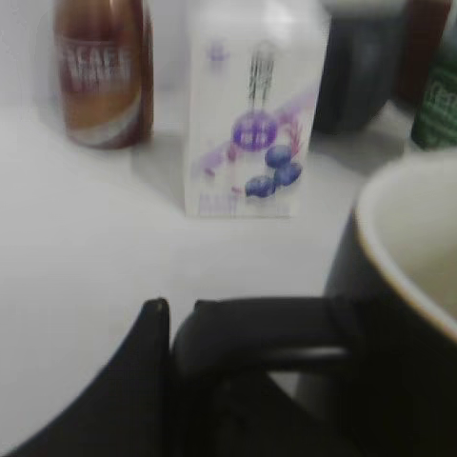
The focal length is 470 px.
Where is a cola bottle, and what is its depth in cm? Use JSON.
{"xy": [103, 35], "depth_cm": 24.6}
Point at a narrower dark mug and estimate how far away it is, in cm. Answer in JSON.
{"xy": [388, 338], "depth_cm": 7.3}
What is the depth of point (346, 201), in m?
0.24
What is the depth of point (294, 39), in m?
0.18
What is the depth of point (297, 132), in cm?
20.3
